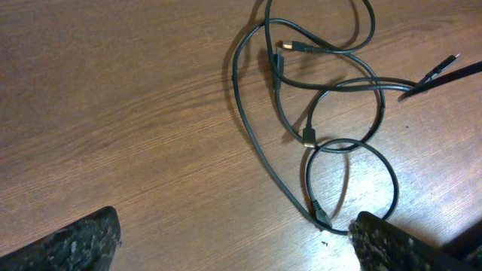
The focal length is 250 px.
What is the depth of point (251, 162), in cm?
30.1
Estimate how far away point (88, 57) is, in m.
0.272
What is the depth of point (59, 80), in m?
0.262
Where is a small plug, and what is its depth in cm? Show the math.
Location: (309, 131)
Edge pixels: (309, 127), (309, 147)
Span in the image = 147 - 127 = 20 px
Real span ≈ 2.6 cm
Distance = focal length · real span / span in the image = 250 · 2.6 / 20 = 32.5 cm
